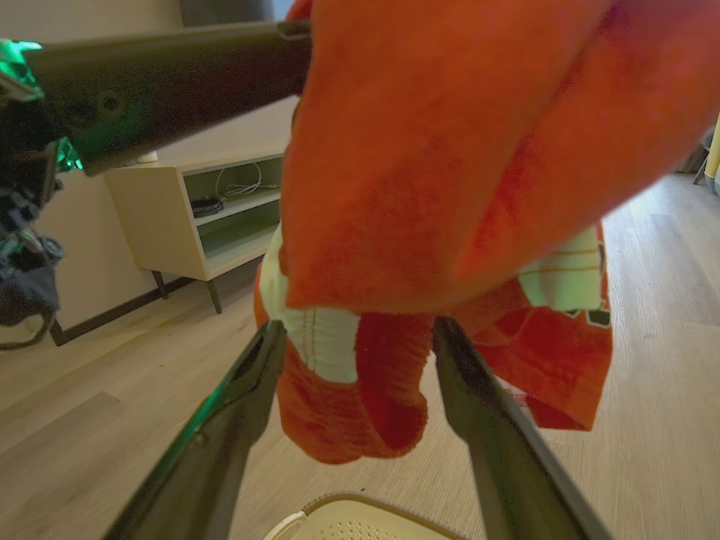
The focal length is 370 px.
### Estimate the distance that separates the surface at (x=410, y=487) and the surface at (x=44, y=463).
Approximately 802 millimeters

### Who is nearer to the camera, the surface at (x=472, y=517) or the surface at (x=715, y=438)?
The surface at (x=472, y=517)

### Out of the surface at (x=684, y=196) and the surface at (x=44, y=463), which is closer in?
The surface at (x=44, y=463)

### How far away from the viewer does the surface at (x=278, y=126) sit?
Approximately 1914 millimeters

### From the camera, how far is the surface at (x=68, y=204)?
Approximately 1210 millimeters

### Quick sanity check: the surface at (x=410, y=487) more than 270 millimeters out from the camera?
Yes

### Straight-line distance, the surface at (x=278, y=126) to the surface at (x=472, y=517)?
Approximately 1850 millimeters

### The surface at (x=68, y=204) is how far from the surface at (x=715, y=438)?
Approximately 1827 millimeters

